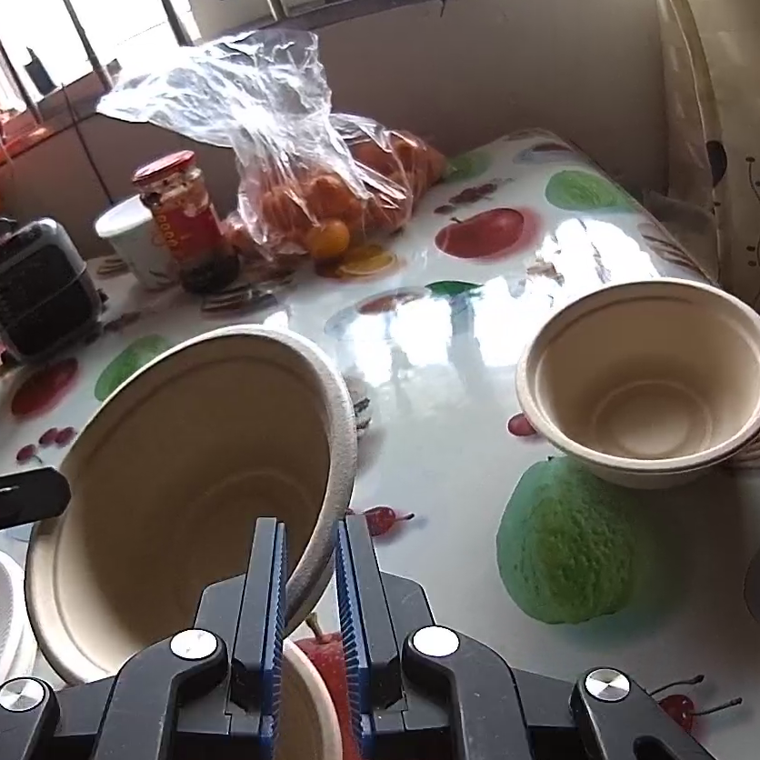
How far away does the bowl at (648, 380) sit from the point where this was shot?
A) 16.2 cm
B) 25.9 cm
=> B)
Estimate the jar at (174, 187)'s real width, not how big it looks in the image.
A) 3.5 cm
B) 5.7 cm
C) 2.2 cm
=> B)
